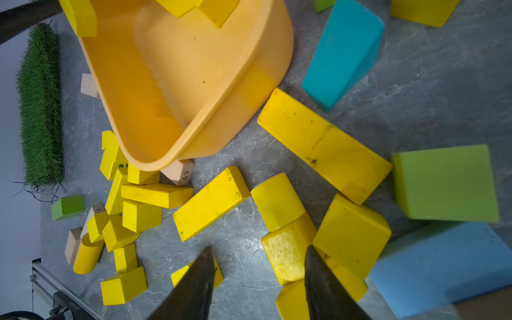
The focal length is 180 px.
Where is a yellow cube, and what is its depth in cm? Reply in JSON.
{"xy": [288, 255], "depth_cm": 11.5}
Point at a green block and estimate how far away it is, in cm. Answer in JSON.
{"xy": [445, 183], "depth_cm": 8.0}
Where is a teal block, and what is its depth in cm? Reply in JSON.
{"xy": [343, 49], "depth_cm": 10.1}
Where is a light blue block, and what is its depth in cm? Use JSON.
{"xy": [443, 263], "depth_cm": 9.1}
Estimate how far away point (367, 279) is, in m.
0.119
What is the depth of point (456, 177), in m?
0.078
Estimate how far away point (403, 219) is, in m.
0.110
